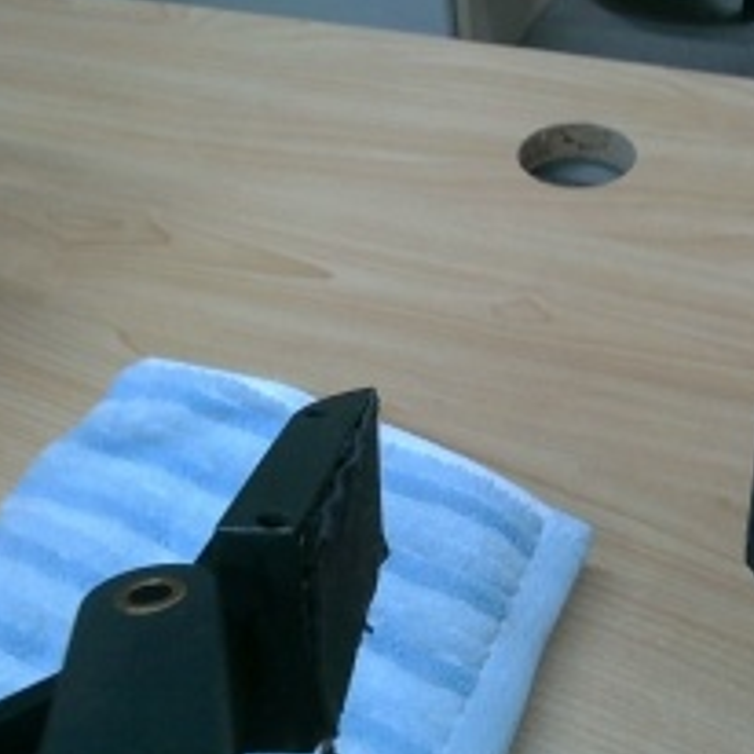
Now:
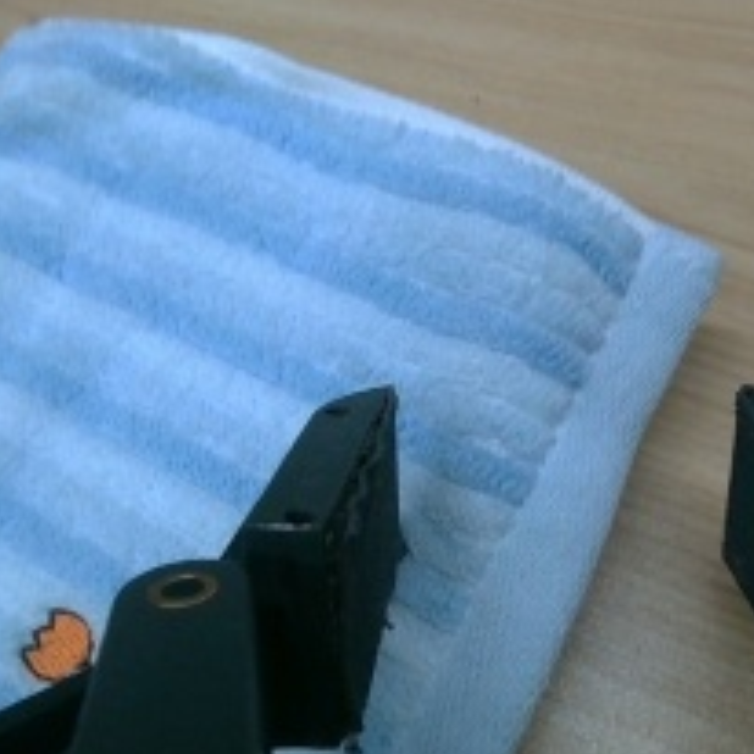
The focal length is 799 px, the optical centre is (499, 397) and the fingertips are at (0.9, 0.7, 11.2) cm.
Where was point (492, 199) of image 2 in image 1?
[449, 498]
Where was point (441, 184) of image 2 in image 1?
[417, 486]
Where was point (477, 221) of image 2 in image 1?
[440, 512]
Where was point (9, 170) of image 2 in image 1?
[130, 469]
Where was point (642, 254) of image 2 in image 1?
[542, 530]
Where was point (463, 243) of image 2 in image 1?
[431, 525]
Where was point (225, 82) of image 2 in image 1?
[276, 413]
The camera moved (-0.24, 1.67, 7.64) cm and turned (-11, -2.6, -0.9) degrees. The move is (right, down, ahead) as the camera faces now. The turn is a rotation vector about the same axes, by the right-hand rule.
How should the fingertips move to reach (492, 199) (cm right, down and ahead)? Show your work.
Same point in image 1: (449, 498)
Lens distortion: small
Corrected for the turn = (449, 498) rotated by (11, 2.6, 0.9) degrees = (485, 343)
Disparity in y = 343 − 199 = 144 px
Pixels from centre = 343 − 397 = -54 px
Depth = (focal length × move down − pixels from centre × move ahead) / disparity = (799 × 1.67 − (-54) × 7.64) / 144 = (1334.33 − (-412.56)) / 144 = 1746.89 / 144 = 12.1 cm
Right of the camera = (x − centre x) × depth / focal length = (492 − 499) × 12.1 / 799 = -0.1 cm
Down from the camera = (y − centre y) × depth / focal length = (199 − 397) × 12.1 / 799 = -3.0 cm
From the fingertips = (right, down, depth) − fingertips = (-0.1, -3.0, 12.1) − (0.9, 0.7, 11.2) = (-1.0, -3.7, 0.9) cm
Between the fingers? no
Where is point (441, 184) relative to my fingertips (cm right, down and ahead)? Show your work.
Same point in image 1: (417, 486)
Lens distortion: small
Corrected for the turn = (417, 486) rotated by (11, 2.6, 0.9) degrees = (454, 331)
Disparity in y = 331 − 184 = 147 px
Pixels from centre = 331 − 397 = -66 px
Depth = (focal length × move down − pixels from centre × move ahead) / disparity = (799 × 1.67 − (-66) × 7.64) / 147 = (1334.33 − (-504.24)) / 147 = 1838.57 / 147 = 12.5 cm
Right of the camera = (x − centre x) × depth / focal length = (441 − 499) × 12.5 / 799 = -0.9 cm
Down from the camera = (y − centre y) × depth / focal length = (184 − 397) × 12.5 / 799 = -3.3 cm
From the fingertips = (right, down, depth) − fingertips = (-0.9, -3.3, 12.5) − (0.9, 0.7, 11.2) = (-1.8, -4.0, 1.3) cm
Between the fingers? no
